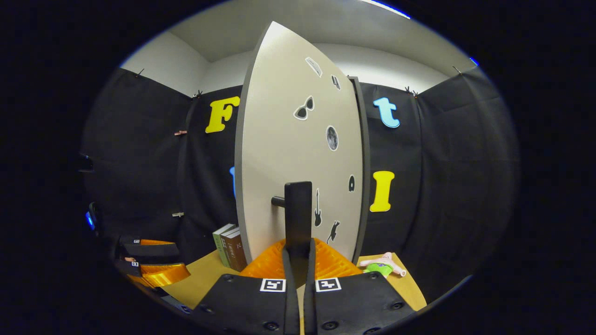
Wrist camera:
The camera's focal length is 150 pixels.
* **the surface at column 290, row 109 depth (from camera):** 160 mm
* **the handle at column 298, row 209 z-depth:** 118 mm
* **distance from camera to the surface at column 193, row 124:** 841 mm
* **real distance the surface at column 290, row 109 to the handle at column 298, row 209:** 124 mm
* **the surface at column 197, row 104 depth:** 843 mm
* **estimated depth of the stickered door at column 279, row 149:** 147 mm
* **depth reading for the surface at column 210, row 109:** 837 mm
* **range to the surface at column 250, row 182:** 120 mm
